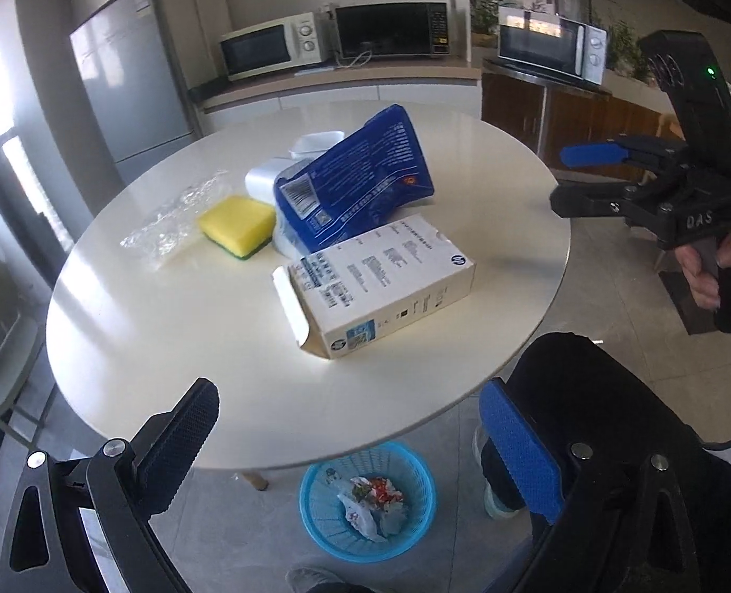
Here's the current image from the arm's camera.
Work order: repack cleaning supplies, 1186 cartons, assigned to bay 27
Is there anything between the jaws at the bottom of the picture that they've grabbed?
No, the jaws are open and aren't holding anything.
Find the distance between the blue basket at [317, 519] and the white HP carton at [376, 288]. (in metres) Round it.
Approximately 0.58 meters.
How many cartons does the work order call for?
The work order calls for 1186 cartons.
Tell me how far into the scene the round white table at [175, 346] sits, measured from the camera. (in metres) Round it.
Approximately 0.22 meters.
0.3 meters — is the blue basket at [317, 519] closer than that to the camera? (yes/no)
No.
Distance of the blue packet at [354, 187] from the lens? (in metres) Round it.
Approximately 0.25 meters.
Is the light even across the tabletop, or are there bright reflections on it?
It's uneven, with bright, glossy reflections on the left side of the table.
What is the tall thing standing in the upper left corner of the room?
A fridge
